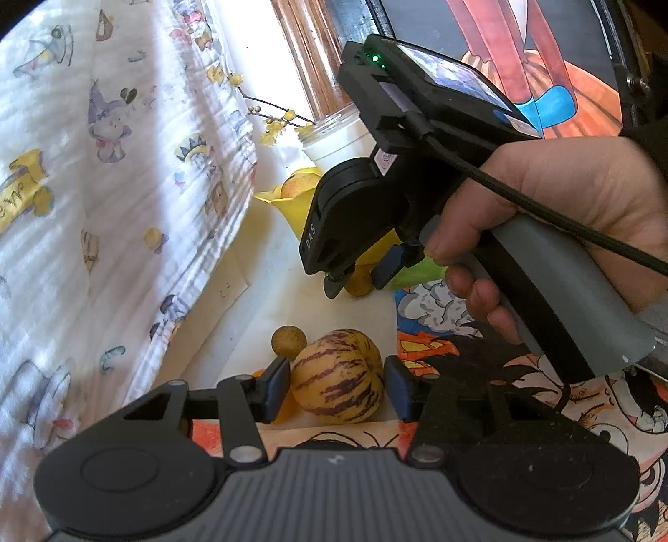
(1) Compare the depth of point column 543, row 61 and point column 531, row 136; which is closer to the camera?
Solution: point column 531, row 136
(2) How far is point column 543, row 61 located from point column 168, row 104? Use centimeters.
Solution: 76.4
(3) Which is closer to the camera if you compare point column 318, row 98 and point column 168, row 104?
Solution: point column 168, row 104
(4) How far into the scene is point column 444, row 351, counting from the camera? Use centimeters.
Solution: 18.8
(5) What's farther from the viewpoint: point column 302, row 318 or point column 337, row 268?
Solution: point column 302, row 318
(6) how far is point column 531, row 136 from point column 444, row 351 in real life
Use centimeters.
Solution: 13.8
